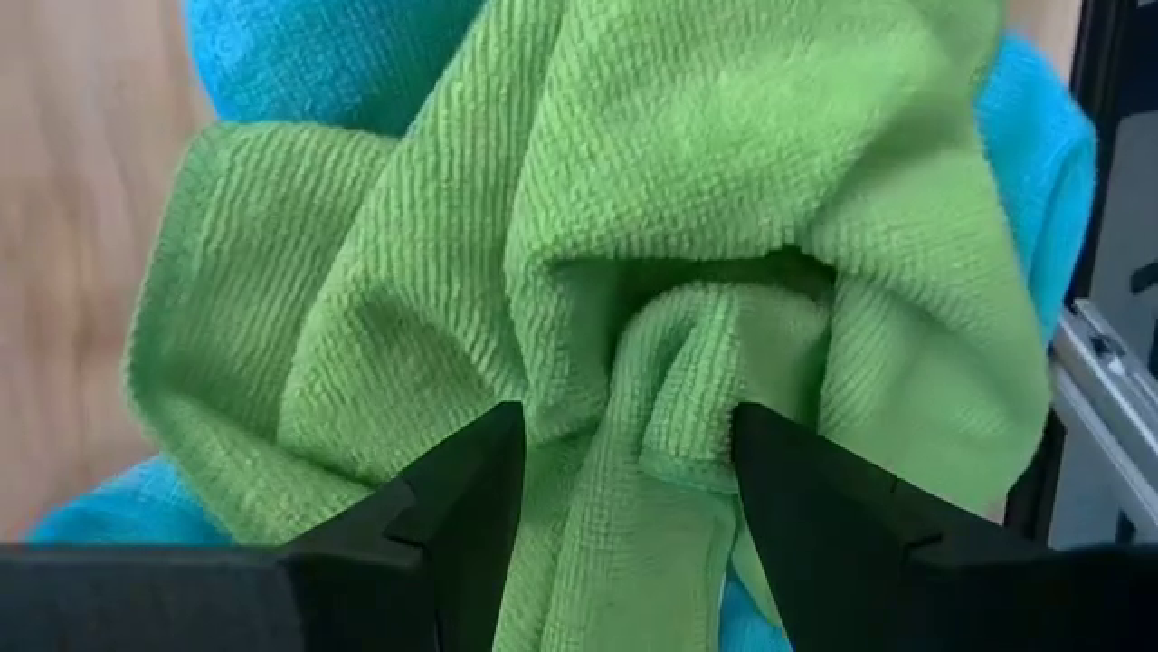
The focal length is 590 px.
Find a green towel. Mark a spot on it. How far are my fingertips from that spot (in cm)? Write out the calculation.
Where the fingertips would meet: at (637, 433), depth ≈ 11.0 cm
Green towel: at (670, 229), depth ≈ 10.0 cm
Ahead = object depth − fingertip depth = 10.0 − 11.0 = -1.0 cm
Right of the fingertips ≈ 0.5 cm
Down from the fingertips ≈ -3.6 cm
Total distance = √(ahead² + right² + down²) = √((-1.0)² + 0.5² + (-3.6)²) = 3.8 cm
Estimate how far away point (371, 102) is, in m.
0.117
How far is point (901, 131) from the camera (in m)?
0.106
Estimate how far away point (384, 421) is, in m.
0.118
